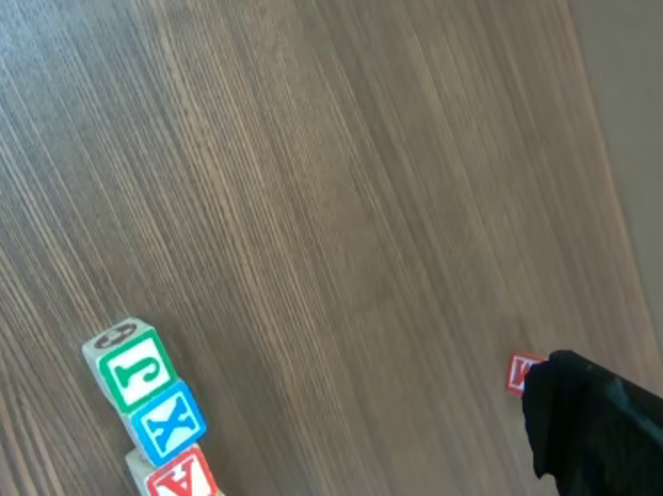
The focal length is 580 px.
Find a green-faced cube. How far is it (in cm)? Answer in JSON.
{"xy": [127, 356], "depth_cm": 25.7}
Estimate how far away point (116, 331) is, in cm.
27.6
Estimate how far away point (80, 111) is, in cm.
28.2
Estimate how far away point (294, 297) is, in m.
0.338
